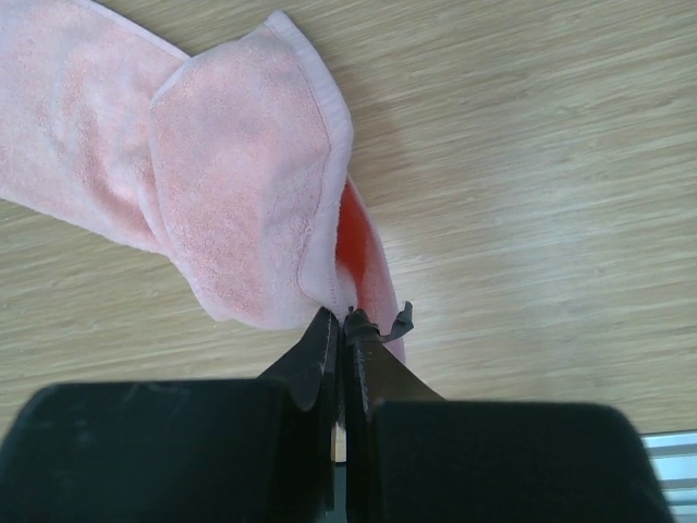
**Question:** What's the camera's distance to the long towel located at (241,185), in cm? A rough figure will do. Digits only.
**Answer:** 32

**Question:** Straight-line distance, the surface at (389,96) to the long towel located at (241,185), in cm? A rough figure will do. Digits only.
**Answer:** 13

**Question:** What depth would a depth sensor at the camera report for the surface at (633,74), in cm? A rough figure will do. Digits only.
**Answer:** 28

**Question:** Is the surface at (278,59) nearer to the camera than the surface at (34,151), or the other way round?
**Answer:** surface at (278,59)

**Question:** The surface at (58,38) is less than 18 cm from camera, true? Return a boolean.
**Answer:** False

